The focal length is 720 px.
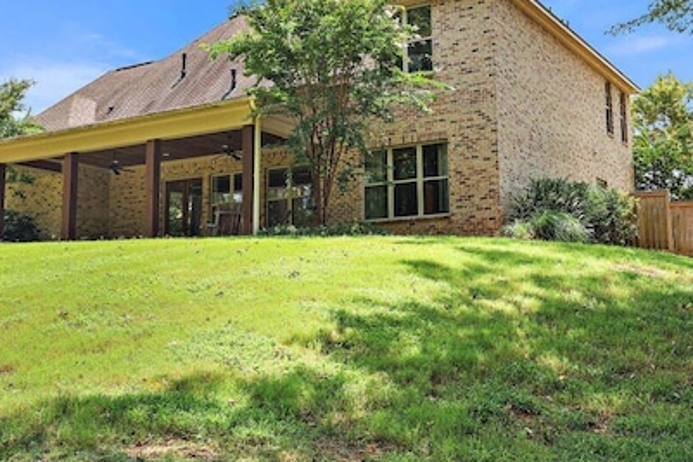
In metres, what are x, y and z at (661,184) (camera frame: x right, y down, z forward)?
(11.41, -1.74, 27.03)

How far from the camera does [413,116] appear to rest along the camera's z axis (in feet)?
54.3

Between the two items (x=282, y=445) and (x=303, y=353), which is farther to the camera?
(x=303, y=353)

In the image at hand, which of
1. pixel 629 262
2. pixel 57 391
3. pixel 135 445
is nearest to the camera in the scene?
pixel 135 445

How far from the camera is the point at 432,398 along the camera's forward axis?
18.7 feet

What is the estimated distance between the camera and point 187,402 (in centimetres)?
525

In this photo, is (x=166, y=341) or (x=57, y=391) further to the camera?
(x=166, y=341)

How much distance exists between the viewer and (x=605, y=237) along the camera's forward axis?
16.7 m

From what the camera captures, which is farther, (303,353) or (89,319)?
(89,319)

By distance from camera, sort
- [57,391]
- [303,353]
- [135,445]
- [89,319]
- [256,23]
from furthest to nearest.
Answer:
[256,23] > [89,319] > [303,353] > [57,391] > [135,445]

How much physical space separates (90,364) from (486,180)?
1102 centimetres

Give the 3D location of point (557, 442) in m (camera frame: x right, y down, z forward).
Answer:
(1.42, 1.43, 5.12)

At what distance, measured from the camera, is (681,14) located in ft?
65.2

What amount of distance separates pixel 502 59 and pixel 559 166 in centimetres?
407

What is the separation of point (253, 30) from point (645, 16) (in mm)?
12660

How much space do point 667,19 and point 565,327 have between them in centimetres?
1604

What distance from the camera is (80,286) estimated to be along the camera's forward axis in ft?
30.3

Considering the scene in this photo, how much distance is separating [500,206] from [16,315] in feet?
34.1

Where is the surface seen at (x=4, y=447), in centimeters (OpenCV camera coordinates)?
(-217, 137, 453)

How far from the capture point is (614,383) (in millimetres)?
6438

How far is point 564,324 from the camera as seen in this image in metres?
7.96

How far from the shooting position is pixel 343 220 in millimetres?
17168

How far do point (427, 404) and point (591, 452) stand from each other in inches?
45.8
